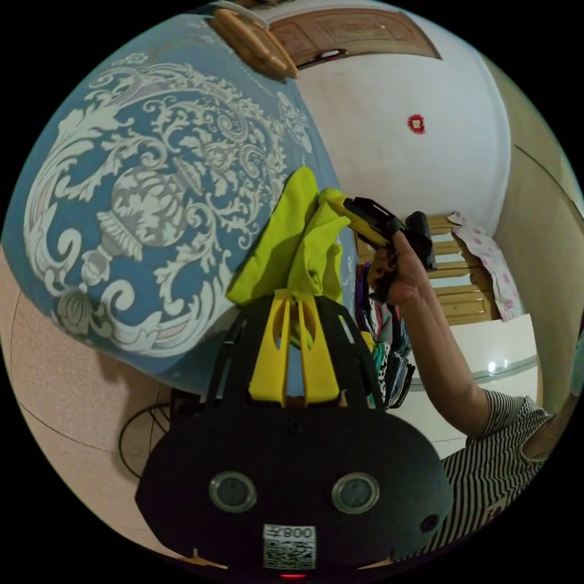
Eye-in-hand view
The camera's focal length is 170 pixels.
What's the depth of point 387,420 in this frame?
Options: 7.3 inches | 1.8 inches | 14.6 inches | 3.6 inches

1.8 inches

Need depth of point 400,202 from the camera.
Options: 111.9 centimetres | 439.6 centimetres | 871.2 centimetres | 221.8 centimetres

221.8 centimetres

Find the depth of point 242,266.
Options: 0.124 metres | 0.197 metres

0.197 metres

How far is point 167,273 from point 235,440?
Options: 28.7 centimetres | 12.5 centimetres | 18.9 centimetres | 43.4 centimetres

12.5 centimetres

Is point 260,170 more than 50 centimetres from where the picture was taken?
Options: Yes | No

No

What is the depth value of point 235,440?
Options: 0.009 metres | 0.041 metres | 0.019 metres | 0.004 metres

0.041 metres

